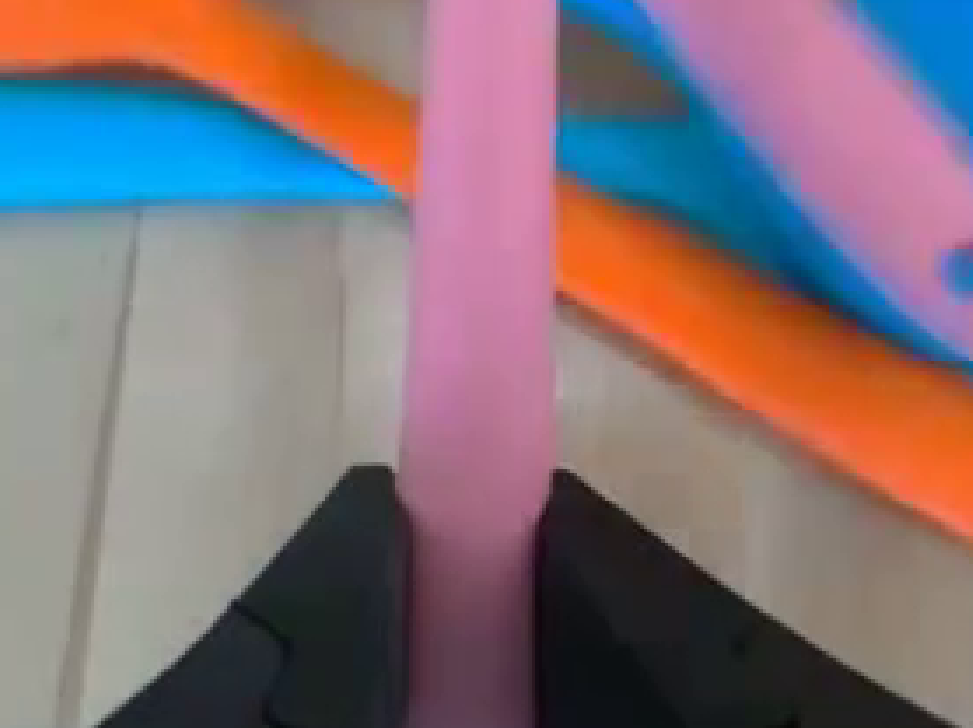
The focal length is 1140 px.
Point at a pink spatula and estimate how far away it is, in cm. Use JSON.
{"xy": [484, 110], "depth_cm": 9.8}
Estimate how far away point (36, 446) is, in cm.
14.3
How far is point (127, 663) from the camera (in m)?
0.14
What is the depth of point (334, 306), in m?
0.15
